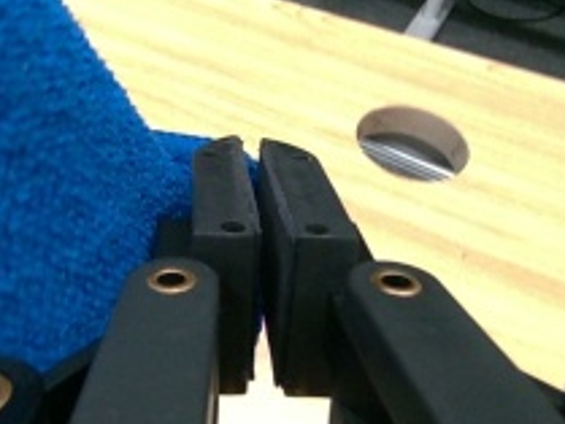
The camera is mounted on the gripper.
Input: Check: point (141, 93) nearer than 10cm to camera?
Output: no
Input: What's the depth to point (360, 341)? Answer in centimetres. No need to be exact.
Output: ~7cm
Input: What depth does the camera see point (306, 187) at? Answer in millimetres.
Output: ~92mm
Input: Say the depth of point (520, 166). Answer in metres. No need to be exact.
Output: ~0.27m
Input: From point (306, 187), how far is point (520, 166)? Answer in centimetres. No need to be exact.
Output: ~21cm
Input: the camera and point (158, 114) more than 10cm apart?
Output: yes
